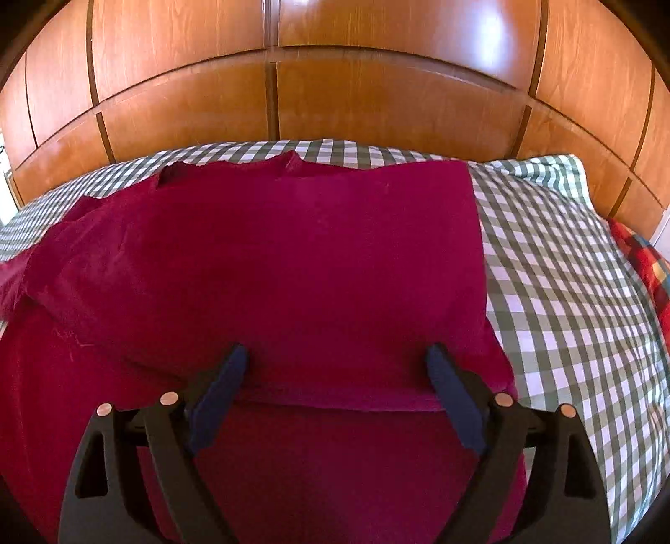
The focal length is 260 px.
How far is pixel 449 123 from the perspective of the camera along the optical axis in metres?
0.307

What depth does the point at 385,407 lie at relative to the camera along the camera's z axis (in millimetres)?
99

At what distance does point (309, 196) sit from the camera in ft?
0.541

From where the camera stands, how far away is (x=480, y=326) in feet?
0.390

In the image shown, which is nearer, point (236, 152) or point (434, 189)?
point (434, 189)

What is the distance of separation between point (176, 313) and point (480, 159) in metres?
0.453

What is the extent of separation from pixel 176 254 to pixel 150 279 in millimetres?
24

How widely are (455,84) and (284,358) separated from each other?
402 mm

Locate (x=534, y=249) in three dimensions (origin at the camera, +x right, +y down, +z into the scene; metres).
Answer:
(0.207, -0.034, 0.201)

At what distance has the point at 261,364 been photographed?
11.2 centimetres

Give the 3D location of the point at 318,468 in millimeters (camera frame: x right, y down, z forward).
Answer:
(-5, 74, 84)

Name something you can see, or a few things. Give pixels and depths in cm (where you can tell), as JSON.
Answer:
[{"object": "crimson garment", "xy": [293, 260], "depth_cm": 14.2}, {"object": "wooden panelled wall", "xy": [335, 84], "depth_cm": 28.5}, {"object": "green-and-white checked cloth", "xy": [565, 293]}]

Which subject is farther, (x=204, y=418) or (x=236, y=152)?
(x=236, y=152)

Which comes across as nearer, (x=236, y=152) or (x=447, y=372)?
(x=447, y=372)

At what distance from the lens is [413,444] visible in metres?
0.089

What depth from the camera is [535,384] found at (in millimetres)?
111

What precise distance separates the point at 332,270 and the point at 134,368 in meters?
0.124

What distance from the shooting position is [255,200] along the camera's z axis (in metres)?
0.164
